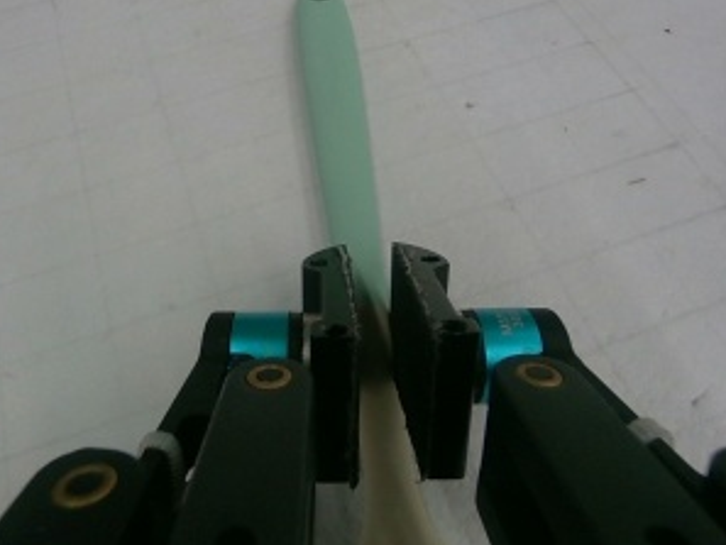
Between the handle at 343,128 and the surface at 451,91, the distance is 3.1 centimeters.
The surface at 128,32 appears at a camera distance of 14.9 centimeters.
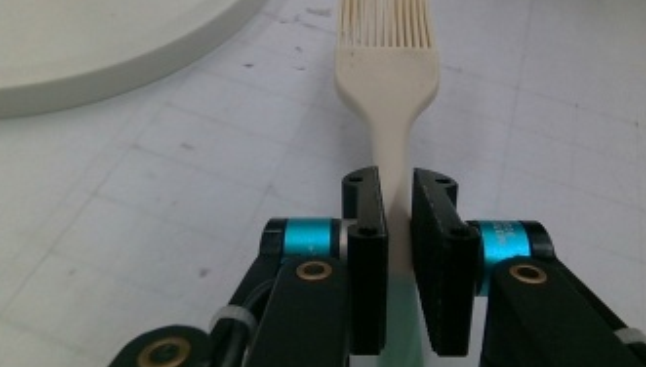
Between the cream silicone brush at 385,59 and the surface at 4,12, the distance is 13.7 centimeters.
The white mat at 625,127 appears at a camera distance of 15.6 centimeters.
